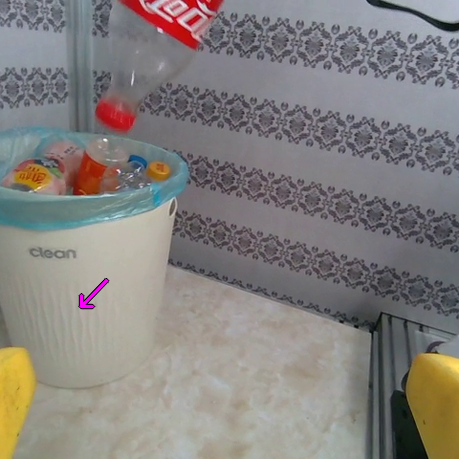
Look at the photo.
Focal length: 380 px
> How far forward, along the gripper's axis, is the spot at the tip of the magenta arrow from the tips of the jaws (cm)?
30.7
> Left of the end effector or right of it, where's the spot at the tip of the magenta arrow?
left
